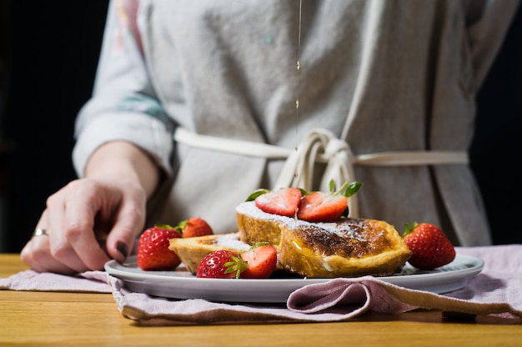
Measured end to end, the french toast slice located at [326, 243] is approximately 0.119 m.
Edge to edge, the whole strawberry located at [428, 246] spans 0.034 m.
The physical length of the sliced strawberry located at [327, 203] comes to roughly 0.052 m.
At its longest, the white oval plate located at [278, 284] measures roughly 0.249 m.
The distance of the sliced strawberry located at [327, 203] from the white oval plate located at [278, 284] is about 0.102 m.
